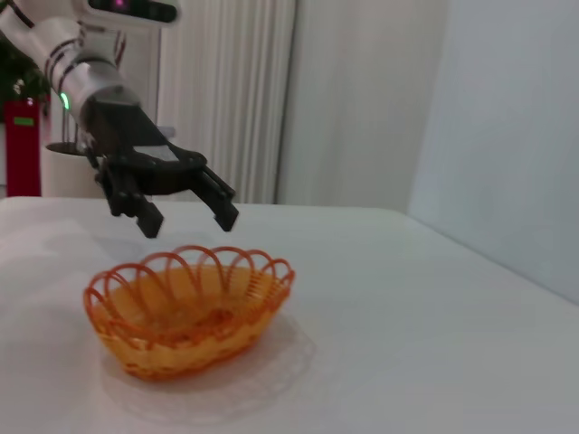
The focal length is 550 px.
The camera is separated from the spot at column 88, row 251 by 58 cm.
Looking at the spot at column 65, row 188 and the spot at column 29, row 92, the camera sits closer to the spot at column 65, row 188.
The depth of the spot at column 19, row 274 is 51 cm.
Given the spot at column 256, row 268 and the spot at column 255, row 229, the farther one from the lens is the spot at column 255, row 229.
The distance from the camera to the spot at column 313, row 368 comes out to 41 cm.
